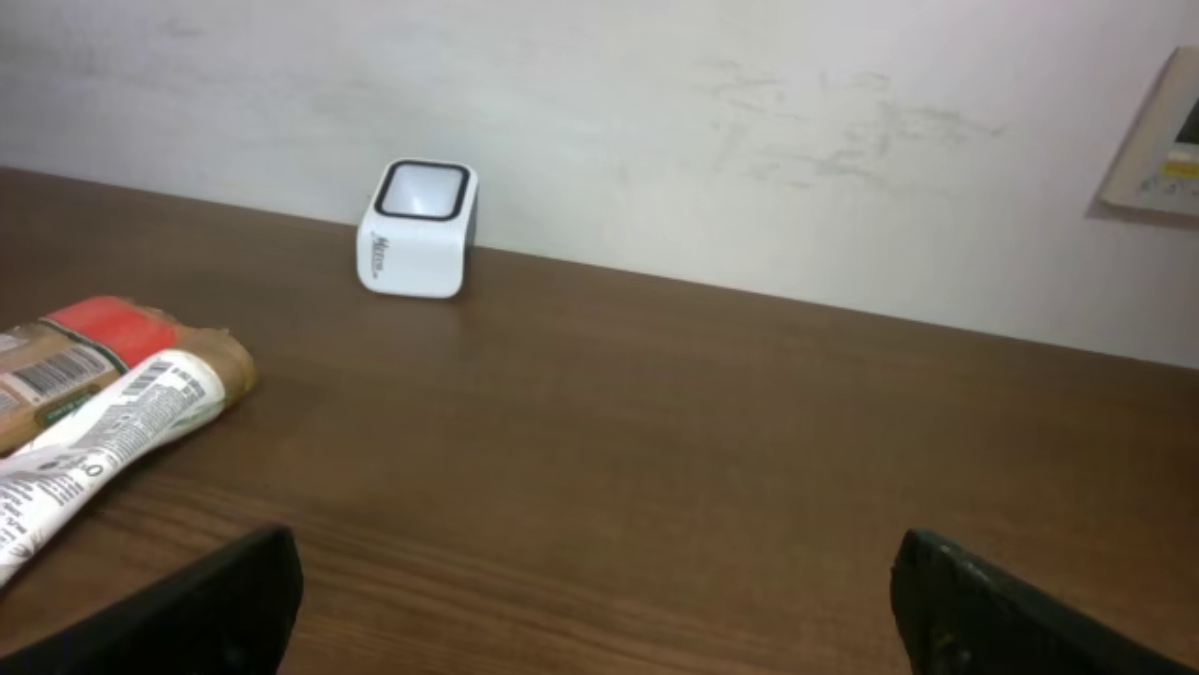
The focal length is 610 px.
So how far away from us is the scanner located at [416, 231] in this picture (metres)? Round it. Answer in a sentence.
From where the picture was taken, the scanner located at [416, 231] is about 0.51 m away.
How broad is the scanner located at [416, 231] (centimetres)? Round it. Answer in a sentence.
The scanner located at [416, 231] is approximately 9 cm in width.
